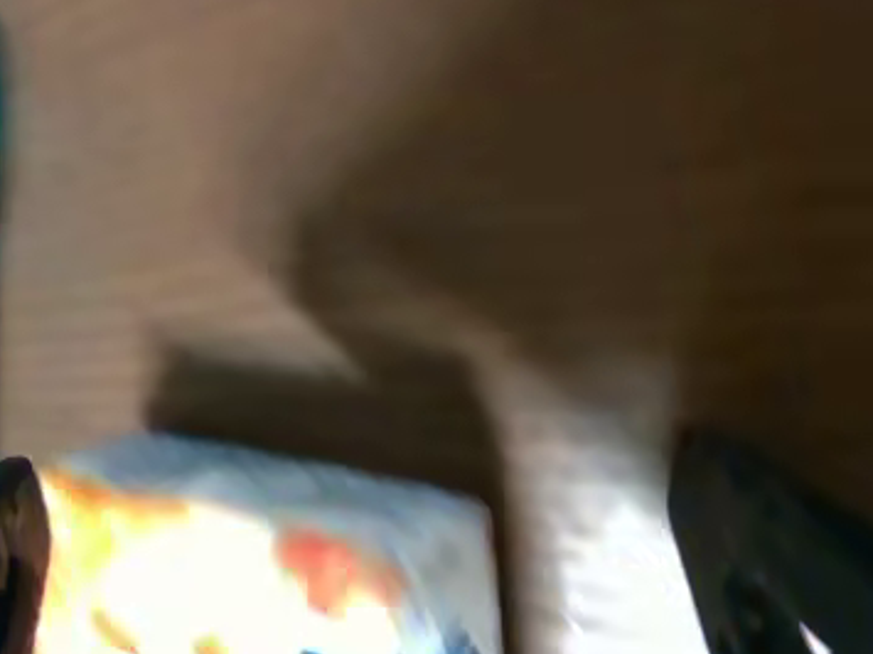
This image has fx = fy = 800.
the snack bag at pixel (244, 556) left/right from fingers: Left: 0.012 m
